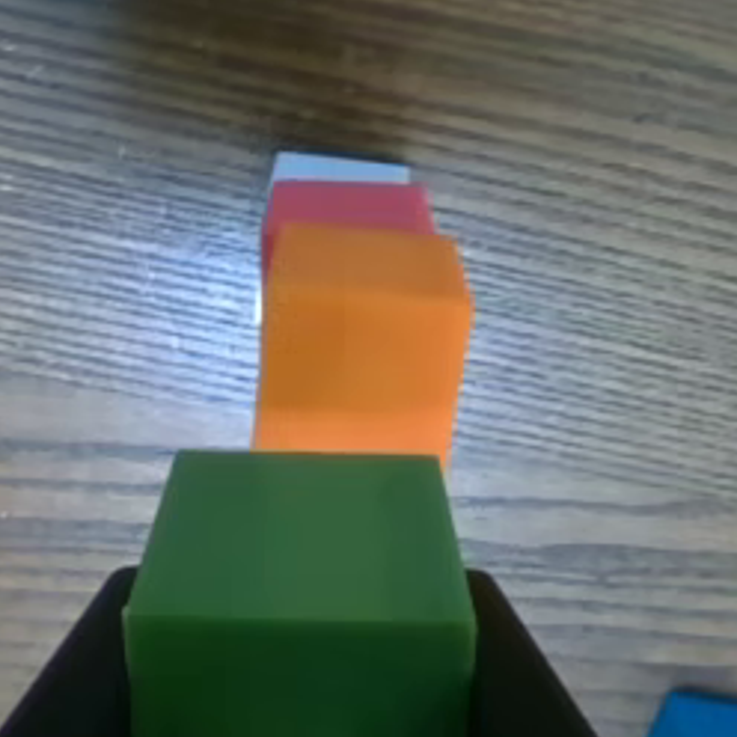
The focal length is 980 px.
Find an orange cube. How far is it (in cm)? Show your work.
Location: (367, 289)
Edges: (262, 334), (466, 350)
Apparent size = √((466 − 262)² + (350 − 334)²) = 205 px
True size ≈ 2.6 cm
Depth = focal length × true size ÷ apparent size = 980 × 2.6 ÷ 205 = 12.4 cm
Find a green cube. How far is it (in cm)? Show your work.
Location: (301, 616)
Edges: (126, 652), (473, 652)
Apparent size = 473 − 126 = 347 px
True size ≈ 2.7 cm
Depth = focal length × true size ÷ apparent size = 980 × 2.7 ÷ 347 = 7.6 cm
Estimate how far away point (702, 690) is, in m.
0.239
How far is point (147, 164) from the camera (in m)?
0.193
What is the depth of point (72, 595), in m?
0.237
